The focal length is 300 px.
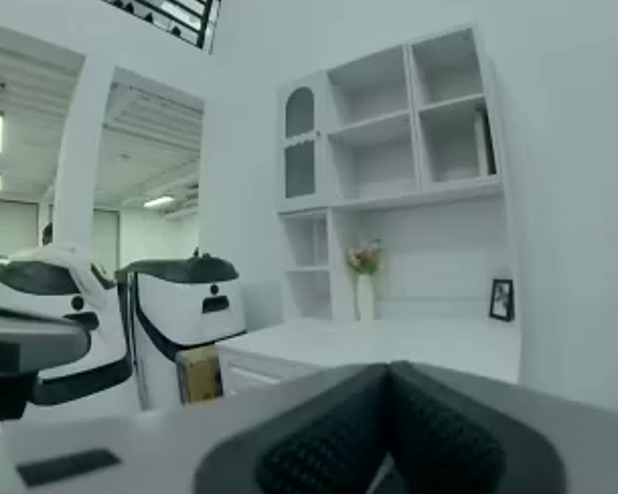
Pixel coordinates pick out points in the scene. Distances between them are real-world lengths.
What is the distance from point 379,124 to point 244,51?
5.182 ft

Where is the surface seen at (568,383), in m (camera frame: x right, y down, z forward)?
(0.947, 0.566, 0.865)

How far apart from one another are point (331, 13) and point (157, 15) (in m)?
1.729

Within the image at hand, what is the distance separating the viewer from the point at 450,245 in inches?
45.84

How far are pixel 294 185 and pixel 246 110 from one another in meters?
0.994

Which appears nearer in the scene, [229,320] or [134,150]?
[229,320]

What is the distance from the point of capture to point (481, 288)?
108.6 centimetres

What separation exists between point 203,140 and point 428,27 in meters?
1.853

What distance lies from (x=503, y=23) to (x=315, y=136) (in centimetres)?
101.7

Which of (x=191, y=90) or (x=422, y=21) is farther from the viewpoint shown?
(x=191, y=90)

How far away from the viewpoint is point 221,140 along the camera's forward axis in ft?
7.216

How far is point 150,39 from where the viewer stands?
1.985 metres

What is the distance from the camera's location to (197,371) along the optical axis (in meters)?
1.187

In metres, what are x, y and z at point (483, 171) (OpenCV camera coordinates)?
(0.603, -0.263, 0.930)

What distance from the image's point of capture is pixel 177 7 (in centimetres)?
232.1

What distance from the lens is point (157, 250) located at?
6831 millimetres

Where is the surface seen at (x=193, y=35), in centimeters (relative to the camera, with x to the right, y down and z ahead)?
(-117.2, -190.8, 249.4)

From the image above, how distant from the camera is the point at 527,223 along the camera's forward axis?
3.159ft

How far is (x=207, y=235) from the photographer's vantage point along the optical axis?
2.282 metres

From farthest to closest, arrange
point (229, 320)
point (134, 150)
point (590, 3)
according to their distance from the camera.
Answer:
point (134, 150) > point (229, 320) > point (590, 3)

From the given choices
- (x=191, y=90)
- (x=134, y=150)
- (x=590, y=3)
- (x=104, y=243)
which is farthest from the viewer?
(x=104, y=243)

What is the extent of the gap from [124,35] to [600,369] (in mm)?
3300

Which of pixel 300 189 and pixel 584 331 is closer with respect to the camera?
pixel 584 331
